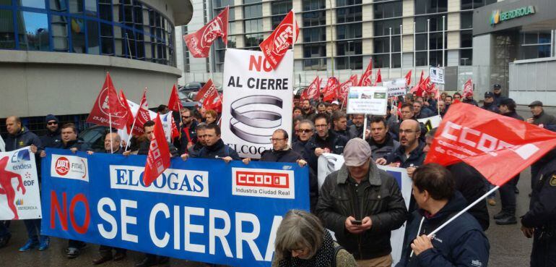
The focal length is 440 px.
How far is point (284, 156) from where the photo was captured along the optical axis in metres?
5.38

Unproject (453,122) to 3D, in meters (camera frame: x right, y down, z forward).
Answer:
(1.39, -0.09, 3.52)

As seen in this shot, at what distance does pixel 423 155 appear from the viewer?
472 cm

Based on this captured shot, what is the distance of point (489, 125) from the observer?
131 inches

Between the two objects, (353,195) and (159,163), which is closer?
(353,195)

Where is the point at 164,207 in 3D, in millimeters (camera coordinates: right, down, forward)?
(-1399, 912, 5508)

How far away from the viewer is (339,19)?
63875 mm

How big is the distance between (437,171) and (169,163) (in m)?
3.49

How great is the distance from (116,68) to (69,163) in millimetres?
10832

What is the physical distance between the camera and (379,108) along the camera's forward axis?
24.1ft

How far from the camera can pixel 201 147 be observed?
6445 mm

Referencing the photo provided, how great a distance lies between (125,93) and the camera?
1681 centimetres

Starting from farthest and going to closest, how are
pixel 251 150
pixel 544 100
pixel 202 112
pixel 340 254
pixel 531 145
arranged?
pixel 544 100 → pixel 202 112 → pixel 251 150 → pixel 531 145 → pixel 340 254

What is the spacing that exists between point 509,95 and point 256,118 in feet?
105

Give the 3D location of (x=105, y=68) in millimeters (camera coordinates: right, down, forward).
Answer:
(-6062, -2288, 15664)

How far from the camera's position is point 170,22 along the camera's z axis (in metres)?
24.2

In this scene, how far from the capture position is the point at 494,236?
645 cm

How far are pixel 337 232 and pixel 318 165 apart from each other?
6.06 ft

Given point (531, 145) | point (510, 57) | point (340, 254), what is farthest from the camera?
point (510, 57)

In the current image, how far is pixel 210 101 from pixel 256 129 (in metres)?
4.45

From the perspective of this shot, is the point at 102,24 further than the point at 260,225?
Yes

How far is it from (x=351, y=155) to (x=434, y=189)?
77 centimetres

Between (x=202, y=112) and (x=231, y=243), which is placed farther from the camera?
(x=202, y=112)
